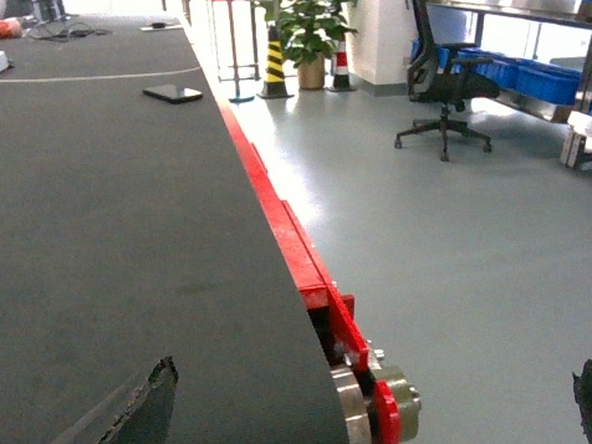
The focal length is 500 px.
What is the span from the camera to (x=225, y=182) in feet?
2.539

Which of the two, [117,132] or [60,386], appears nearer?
[60,386]

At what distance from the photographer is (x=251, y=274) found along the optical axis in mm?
534

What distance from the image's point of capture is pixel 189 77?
145.4cm

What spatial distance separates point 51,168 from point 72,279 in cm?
37.7

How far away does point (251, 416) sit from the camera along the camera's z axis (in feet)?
1.220

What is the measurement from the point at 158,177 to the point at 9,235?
9.21 inches

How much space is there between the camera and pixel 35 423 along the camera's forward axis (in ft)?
1.198

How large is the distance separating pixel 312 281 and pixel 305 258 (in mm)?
50

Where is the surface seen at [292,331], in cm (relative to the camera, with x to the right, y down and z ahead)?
(-0.2, 9.9, 44.6)

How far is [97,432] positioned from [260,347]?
1.186 feet

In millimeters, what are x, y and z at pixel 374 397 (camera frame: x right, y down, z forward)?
(65, 144, 396)

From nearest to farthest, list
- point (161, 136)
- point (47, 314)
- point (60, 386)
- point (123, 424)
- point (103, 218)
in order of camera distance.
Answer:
point (123, 424) < point (60, 386) < point (47, 314) < point (103, 218) < point (161, 136)

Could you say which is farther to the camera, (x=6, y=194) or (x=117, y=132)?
(x=117, y=132)

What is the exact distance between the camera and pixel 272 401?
0.381 m

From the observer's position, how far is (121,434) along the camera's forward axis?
3.05 inches

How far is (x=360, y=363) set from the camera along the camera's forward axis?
432 millimetres

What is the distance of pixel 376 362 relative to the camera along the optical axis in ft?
1.422

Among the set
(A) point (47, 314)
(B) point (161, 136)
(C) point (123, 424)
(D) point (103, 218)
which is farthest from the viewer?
(B) point (161, 136)

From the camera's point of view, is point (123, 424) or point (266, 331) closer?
point (123, 424)

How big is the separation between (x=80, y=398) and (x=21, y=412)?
0.131 ft

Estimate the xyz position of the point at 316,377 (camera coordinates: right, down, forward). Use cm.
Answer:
(1.7, 12.7, 40.0)

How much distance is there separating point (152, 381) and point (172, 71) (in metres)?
1.560
